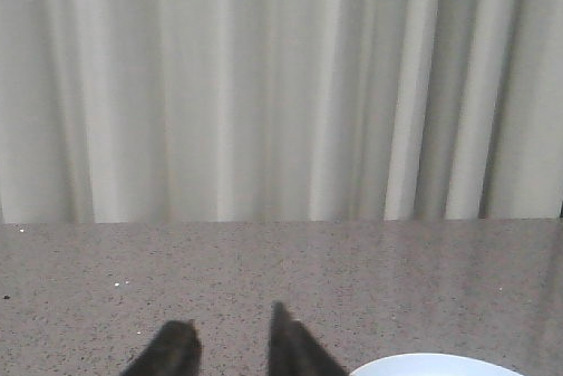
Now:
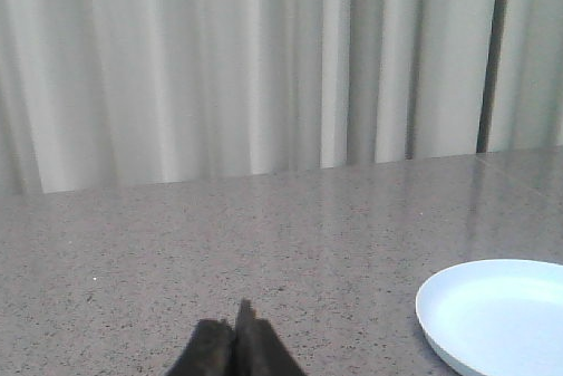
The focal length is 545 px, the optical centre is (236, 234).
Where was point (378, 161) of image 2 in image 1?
[448, 217]
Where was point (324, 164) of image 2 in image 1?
[388, 216]
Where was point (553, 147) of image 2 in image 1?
out of view
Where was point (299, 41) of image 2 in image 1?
[374, 87]
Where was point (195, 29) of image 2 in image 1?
[265, 67]
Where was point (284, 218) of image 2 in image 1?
[345, 277]
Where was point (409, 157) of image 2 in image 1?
[483, 217]
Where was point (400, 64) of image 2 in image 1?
[483, 117]
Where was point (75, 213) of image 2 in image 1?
[124, 249]
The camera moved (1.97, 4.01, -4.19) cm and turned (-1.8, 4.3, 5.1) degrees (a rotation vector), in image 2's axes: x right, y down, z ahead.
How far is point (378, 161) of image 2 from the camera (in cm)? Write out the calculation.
Same point in image 1: (448, 217)
Lens distortion: small
With the camera's turn undone = (448, 217) rotated by (1.8, -4.3, -5.1) degrees = (400, 184)
Parallax in y = 184 - 161 = 23 px
Pixels from centre = 184 - 234 = -50 px
Depth = (focal length * move down - pixels from centre * move ahead) / parallax = (545 * 4.01 - (-50) * (-4.19)) / 23 = (2185.45 - 209.5) / 23 = 1975.95 / 23 = 85.9 cm
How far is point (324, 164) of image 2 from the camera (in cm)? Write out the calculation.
Same point in image 1: (388, 216)
Lens distortion: small
With the camera's turn undone = (388, 216) rotated by (1.8, -4.3, -5.1) degrees = (342, 188)
Parallax in y = 188 - 164 = 24 px
Pixels from centre = 188 - 234 = -46 px
Depth = (focal length * move down - pixels from centre * move ahead) / parallax = (545 * 4.01 - (-46) * (-4.19)) / 24 = (2185.45 - 192.74) / 24 = 1992.71 / 24 = 83.0 cm
